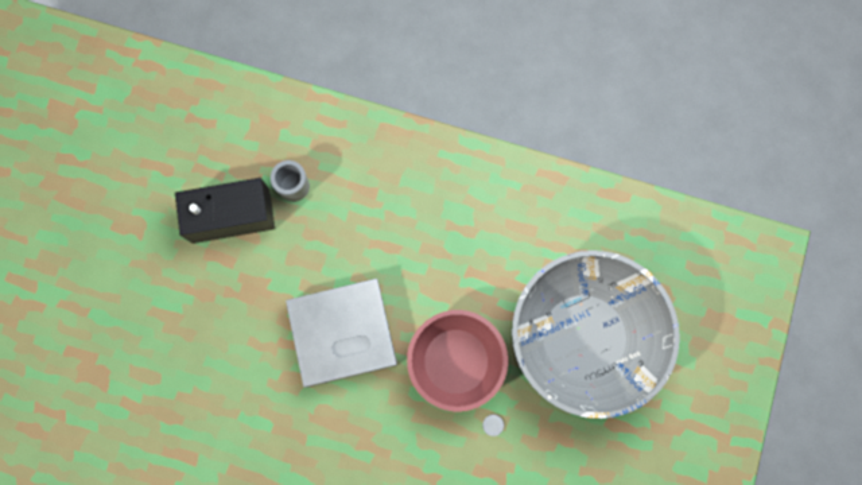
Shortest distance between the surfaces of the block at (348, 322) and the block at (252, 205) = 0.070 metres
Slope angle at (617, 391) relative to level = 57 deg
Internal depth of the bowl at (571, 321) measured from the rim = 0.050 metres
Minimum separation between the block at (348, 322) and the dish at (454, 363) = 0.011 metres
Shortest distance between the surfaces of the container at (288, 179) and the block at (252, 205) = 0.007 metres
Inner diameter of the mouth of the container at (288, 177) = 0.024 metres
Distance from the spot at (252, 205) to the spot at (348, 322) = 0.133 metres
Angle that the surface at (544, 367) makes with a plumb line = 37 deg
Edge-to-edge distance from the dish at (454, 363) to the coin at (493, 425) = 0.021 metres
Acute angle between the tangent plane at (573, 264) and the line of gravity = 22 deg
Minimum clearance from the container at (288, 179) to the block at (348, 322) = 0.091 metres
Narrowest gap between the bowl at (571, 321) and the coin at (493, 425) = 0.052 metres
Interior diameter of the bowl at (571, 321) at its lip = 0.131 metres
